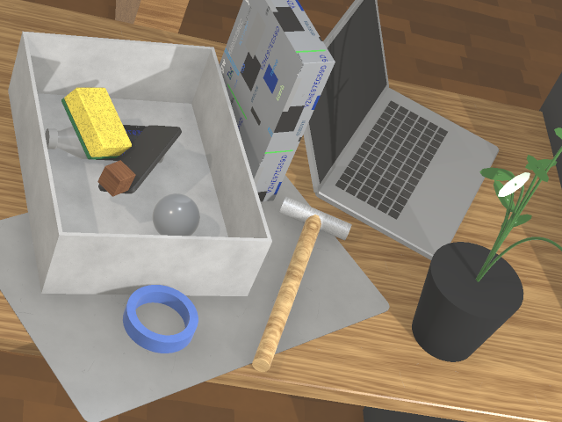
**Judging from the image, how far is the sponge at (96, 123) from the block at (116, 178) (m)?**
0.11 m.

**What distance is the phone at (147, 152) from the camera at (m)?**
2.14 m.

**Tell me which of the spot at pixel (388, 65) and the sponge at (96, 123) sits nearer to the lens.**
The sponge at (96, 123).

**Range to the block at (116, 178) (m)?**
2.04 m.

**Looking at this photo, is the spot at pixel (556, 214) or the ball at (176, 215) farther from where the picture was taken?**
The spot at pixel (556, 214).

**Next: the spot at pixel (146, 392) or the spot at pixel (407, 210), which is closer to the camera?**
The spot at pixel (146, 392).

